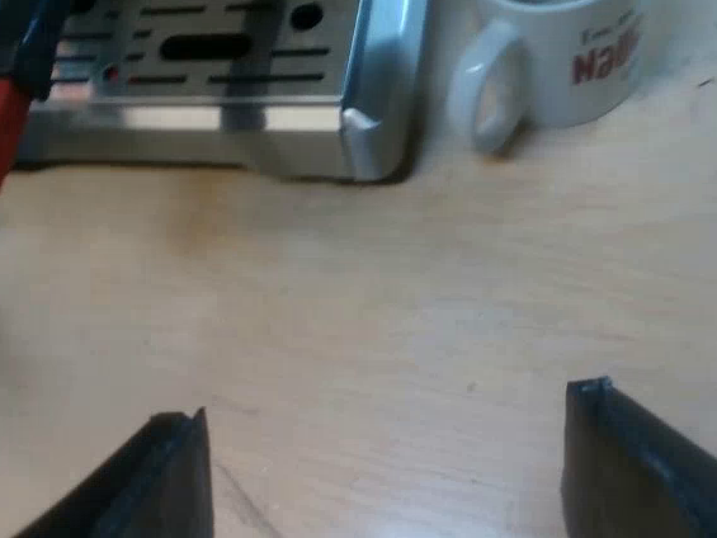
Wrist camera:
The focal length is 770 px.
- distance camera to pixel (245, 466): 39 centimeters
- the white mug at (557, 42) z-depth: 35 centimeters
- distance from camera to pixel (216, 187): 46 centimeters
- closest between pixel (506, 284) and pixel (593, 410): pixel (593, 410)
